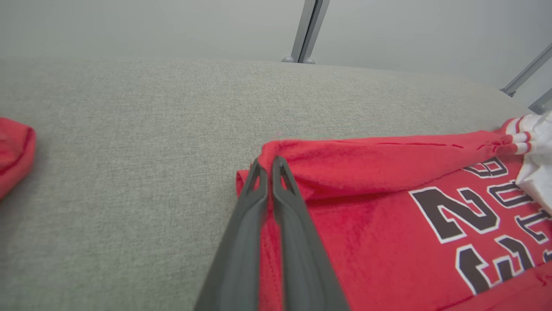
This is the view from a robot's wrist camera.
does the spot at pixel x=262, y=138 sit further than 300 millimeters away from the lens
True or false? false
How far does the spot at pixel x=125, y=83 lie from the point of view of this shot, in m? 0.217 meters
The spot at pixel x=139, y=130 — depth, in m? 0.172 meters
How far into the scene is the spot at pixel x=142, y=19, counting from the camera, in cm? 46.6 centimeters
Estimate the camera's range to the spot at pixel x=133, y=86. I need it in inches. 8.5 inches
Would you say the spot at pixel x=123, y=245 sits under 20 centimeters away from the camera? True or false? true
